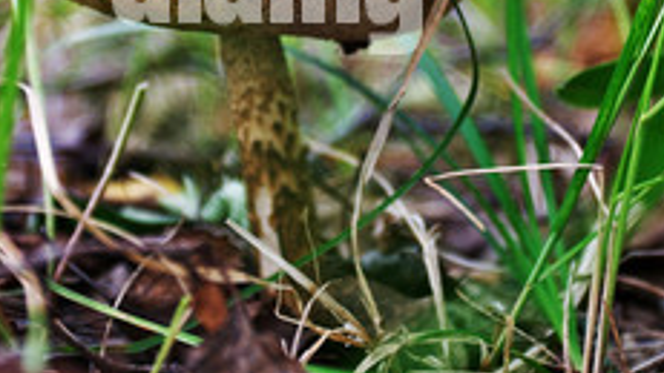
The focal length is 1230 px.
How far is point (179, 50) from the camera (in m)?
0.331
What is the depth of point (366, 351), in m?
0.201
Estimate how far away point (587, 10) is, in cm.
38.9
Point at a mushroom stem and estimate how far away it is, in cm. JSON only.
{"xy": [271, 147], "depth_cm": 23.8}
